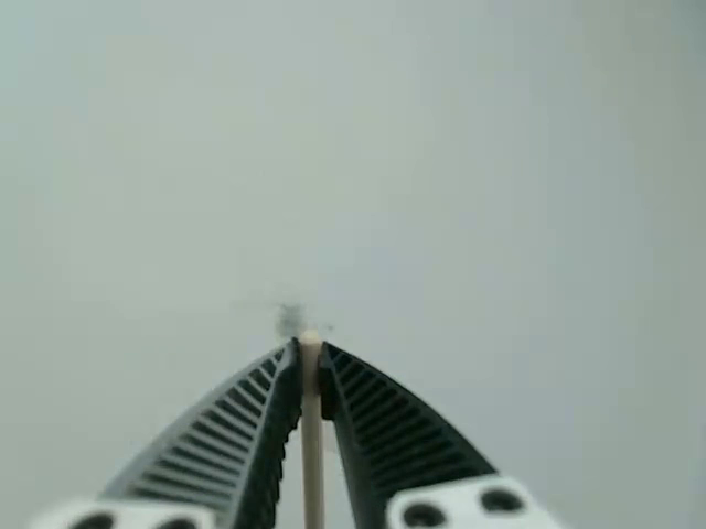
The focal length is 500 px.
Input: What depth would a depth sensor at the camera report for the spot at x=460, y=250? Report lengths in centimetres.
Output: About 44.3 cm.
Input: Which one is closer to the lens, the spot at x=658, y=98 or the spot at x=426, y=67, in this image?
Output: The spot at x=426, y=67 is nearer.
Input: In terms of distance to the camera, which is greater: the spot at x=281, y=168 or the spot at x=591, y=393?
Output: The spot at x=591, y=393 is the farther one.
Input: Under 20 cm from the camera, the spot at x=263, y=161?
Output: no
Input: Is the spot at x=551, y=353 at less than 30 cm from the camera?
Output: no
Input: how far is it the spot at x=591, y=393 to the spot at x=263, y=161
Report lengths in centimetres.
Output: Close to 38.0 cm.
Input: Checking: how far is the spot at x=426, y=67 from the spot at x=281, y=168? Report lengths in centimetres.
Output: About 15.6 cm, straight-line.
